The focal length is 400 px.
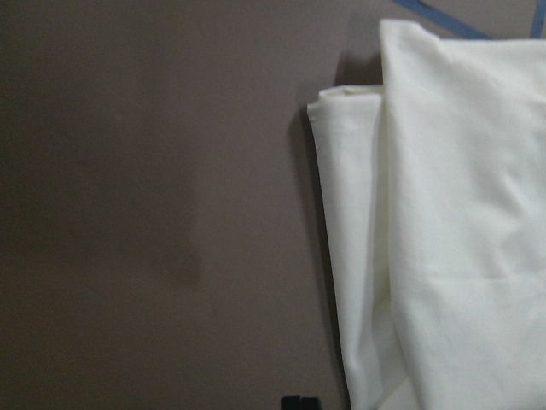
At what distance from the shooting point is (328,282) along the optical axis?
25.2 cm

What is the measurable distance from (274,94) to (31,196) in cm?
14.6

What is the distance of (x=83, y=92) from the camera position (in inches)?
8.41

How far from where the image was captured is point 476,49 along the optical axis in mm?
255

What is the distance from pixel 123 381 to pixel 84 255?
7.3cm

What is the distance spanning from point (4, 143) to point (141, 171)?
68 mm

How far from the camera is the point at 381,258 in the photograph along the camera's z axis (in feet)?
0.793

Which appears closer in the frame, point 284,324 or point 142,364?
point 142,364

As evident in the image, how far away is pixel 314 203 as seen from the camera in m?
0.250

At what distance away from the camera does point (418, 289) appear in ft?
0.772

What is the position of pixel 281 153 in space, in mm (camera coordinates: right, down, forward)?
(5, -33, 244)

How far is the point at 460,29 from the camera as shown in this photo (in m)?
0.278

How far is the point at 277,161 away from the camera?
243 millimetres

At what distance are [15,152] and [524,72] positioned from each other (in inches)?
12.45

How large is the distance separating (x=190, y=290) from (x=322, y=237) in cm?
8.7

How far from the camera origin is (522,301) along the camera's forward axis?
26.1cm

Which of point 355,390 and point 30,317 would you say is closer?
point 30,317

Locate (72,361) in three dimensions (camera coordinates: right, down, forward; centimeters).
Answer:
(-10.8, 8.3, 21.3)

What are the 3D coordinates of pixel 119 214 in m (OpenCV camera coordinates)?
(-0.085, 0.004, 0.219)

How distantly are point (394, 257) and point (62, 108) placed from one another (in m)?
0.203
